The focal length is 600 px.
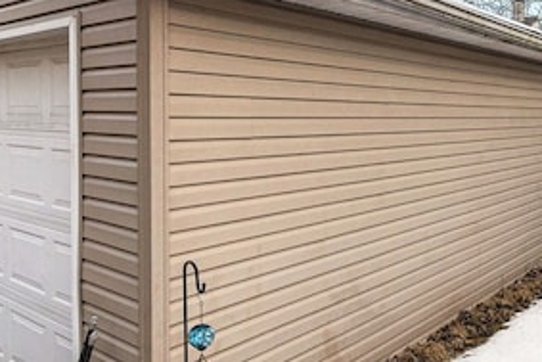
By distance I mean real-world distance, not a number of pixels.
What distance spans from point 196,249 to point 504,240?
158 inches

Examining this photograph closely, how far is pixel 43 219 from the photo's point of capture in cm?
359

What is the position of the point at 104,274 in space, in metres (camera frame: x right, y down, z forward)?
(-0.75, 0.42, 2.95)

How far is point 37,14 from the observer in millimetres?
3230

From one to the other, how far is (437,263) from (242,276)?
2221 mm

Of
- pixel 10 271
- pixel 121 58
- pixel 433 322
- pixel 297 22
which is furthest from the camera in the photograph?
pixel 433 322

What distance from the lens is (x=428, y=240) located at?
15.1 feet

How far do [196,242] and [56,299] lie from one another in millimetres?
1123

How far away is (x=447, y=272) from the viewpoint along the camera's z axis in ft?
16.0

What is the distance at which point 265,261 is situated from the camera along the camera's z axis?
3.22 metres

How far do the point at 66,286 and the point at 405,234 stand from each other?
2.24 metres

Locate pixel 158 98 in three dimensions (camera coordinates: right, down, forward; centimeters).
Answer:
(-47, -35, 261)

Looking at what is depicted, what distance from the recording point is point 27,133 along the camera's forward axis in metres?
3.70

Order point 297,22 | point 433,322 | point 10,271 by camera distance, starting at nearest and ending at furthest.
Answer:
point 297,22 → point 10,271 → point 433,322

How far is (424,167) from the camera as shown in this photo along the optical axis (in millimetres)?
4515

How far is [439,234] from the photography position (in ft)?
15.6

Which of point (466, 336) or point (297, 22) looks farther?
point (466, 336)

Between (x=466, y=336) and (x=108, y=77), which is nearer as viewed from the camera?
(x=108, y=77)

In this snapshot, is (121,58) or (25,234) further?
(25,234)

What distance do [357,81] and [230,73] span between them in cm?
112

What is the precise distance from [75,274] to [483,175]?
12.1 ft

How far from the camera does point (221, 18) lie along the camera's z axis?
9.37 ft

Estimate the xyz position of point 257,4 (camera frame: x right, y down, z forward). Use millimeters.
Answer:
(-61, -897, 3028)
